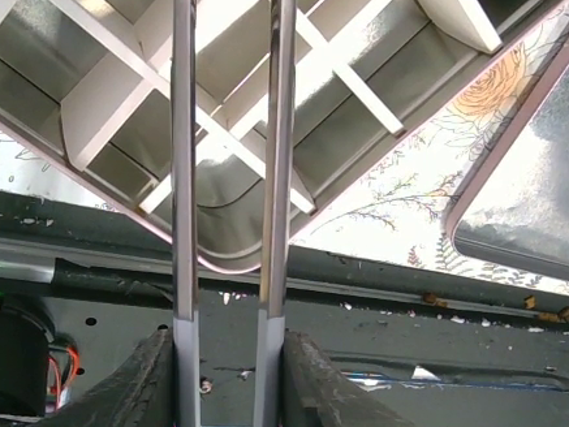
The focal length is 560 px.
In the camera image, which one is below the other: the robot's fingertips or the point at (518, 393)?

the point at (518, 393)

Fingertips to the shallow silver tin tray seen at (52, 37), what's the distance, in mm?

147 millimetres

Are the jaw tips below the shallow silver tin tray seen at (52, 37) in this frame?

yes

